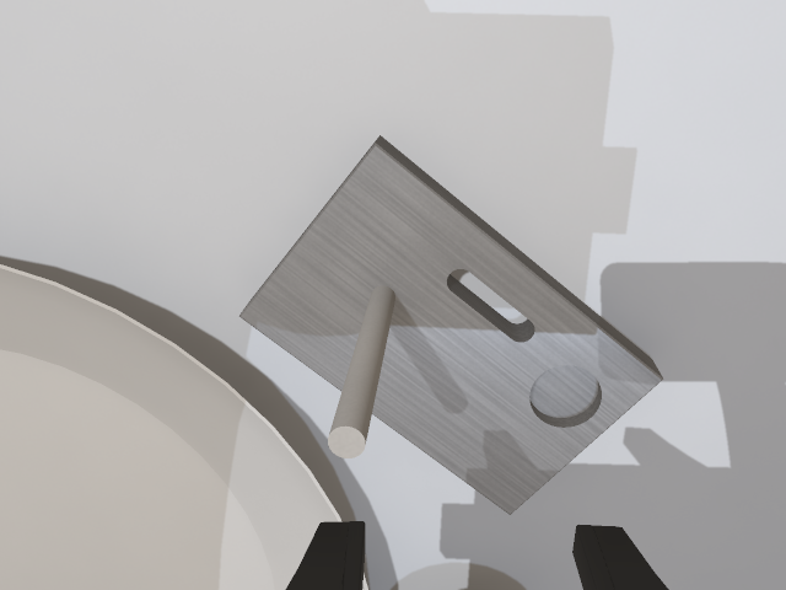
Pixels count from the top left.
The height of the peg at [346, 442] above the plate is 0.07 m.
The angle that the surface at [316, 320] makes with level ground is 0°.
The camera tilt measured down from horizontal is 68°.
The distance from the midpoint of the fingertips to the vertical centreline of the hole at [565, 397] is 0.04 m.
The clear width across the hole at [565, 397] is 0.02 m.
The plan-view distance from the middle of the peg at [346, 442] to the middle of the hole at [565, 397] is 0.06 m.
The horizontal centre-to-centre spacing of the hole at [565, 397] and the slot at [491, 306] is 0.03 m.
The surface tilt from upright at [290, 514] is 66°.
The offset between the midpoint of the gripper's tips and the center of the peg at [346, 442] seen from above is 0.02 m.
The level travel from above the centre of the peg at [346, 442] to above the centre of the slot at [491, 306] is 0.03 m.
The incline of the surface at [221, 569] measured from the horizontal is 0°.
